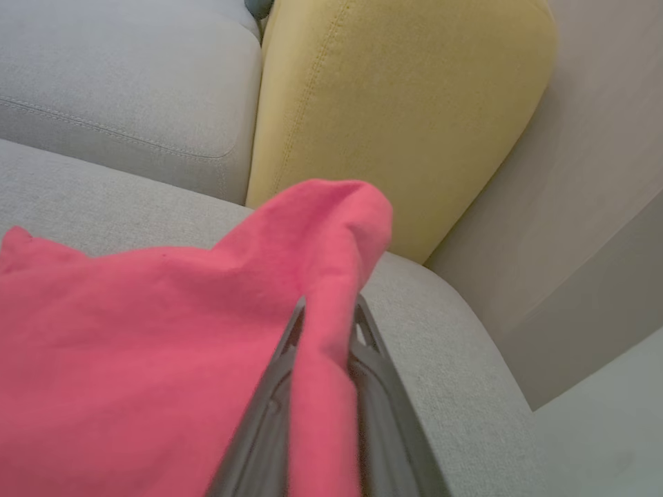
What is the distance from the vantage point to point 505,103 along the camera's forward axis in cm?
41.7

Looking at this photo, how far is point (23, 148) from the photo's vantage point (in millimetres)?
289

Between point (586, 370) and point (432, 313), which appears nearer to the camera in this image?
point (432, 313)

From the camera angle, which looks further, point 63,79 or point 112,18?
point 112,18

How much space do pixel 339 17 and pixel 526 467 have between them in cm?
44.4

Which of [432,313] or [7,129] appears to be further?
[7,129]

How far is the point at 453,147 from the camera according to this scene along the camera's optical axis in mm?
439

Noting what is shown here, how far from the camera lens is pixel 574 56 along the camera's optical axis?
17.46 inches

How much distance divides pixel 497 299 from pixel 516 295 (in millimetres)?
28

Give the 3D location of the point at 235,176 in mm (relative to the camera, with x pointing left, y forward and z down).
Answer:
(148, 534, -111)

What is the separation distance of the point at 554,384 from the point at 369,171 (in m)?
0.427

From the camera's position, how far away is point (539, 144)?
457 millimetres

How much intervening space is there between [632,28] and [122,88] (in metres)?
0.633

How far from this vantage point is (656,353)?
1.468 feet

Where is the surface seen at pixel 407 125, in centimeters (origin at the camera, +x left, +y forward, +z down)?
(-8.9, 41.6, -14.5)

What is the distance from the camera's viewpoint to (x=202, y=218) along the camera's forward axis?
12.16 inches

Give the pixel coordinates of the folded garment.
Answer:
(92, 359)

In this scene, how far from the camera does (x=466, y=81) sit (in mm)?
396
